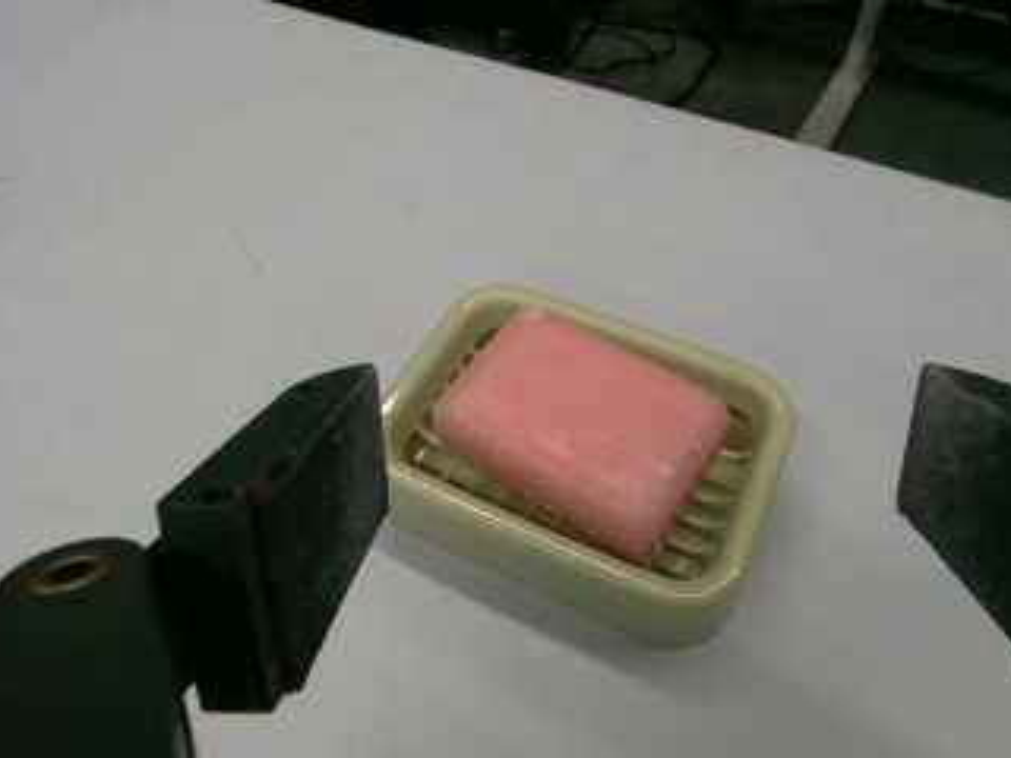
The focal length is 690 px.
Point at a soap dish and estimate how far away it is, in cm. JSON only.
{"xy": [668, 601], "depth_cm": 18.2}
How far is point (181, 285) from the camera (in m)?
0.291
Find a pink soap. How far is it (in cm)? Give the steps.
Pixel: (567, 415)
Endpoints: (475, 360), (689, 488)
Apparent size = sqrt((689 - 475)^2 + (488 - 360)^2) = 249 px
Actual size: about 7.4 cm
Depth = focal length * actual size / apparent size = 690 * 7.4 / 249 = 20.5 cm
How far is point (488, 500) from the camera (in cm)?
20.5
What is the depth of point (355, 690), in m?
0.199
